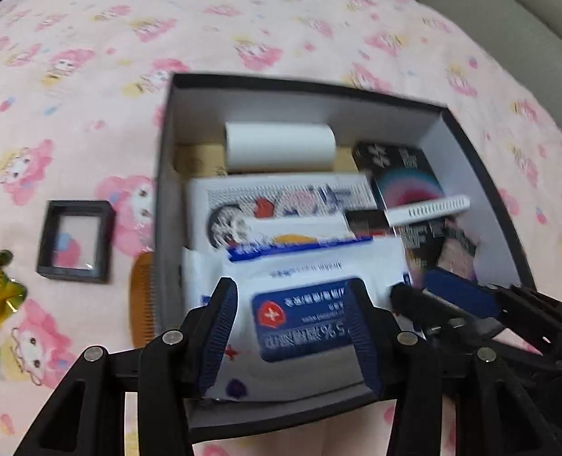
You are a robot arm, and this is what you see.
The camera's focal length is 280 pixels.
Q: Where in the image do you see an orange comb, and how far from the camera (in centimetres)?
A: (x=143, y=300), 18.6 centimetres
